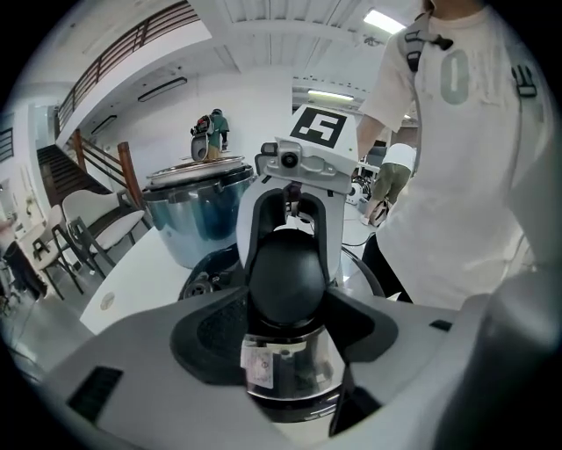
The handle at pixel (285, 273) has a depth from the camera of 96 mm.
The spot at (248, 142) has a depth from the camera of 2501 mm.
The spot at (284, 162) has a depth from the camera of 133 mm.
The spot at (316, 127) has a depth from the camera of 123 mm.
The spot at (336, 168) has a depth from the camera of 137 mm.
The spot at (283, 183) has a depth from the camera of 143 mm.
